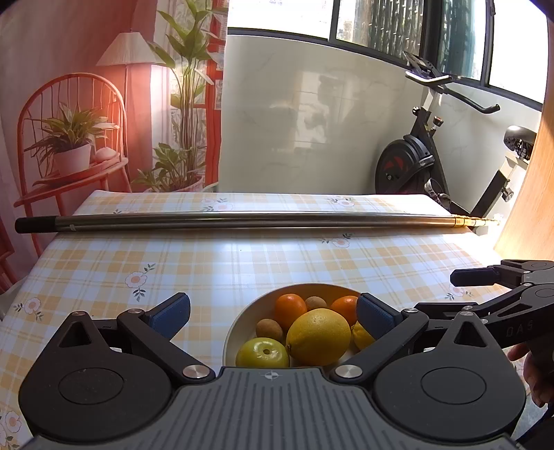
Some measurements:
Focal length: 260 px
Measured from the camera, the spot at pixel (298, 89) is 1279 millimeters away.
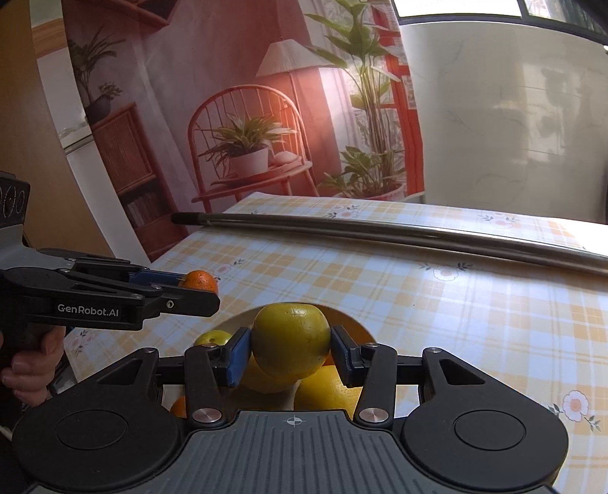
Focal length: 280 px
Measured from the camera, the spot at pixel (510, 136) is 893 millimeters away.
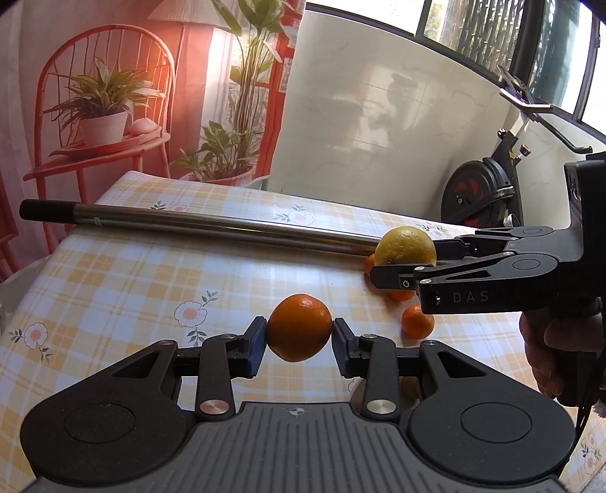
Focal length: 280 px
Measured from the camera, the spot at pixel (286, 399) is 204 millimeters away.
